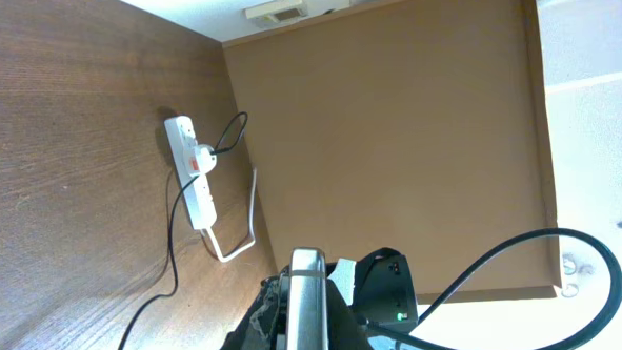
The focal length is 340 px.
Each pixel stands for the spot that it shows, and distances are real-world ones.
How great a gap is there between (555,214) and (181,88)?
93.9 centimetres

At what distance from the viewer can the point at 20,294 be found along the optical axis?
0.30 m

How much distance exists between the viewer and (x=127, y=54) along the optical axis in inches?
20.49

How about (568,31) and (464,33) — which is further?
(568,31)

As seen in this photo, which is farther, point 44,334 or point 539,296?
point 539,296

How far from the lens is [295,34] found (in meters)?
0.92

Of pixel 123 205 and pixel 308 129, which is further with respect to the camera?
pixel 308 129

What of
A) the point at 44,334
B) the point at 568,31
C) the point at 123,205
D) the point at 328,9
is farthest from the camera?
the point at 568,31

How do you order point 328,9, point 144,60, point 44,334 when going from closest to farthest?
point 44,334
point 144,60
point 328,9

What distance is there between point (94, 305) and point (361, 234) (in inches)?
28.86

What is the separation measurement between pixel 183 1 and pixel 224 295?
1.844ft

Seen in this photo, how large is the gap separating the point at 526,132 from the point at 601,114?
1945mm

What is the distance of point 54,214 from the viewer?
347mm

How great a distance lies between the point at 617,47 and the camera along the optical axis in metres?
1.93

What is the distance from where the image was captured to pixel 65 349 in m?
0.33

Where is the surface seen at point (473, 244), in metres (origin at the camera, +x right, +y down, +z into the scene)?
(0.446, 0.192, 0.943)

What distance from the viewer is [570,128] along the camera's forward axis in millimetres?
2288

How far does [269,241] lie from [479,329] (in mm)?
2449

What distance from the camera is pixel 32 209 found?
0.33 m

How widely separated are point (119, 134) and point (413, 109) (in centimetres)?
69.9

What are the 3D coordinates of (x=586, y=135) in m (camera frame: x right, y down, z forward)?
(1.841, -0.267, 2.281)

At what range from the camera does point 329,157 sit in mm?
966

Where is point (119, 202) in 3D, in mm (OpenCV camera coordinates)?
(-252, 36, 445)
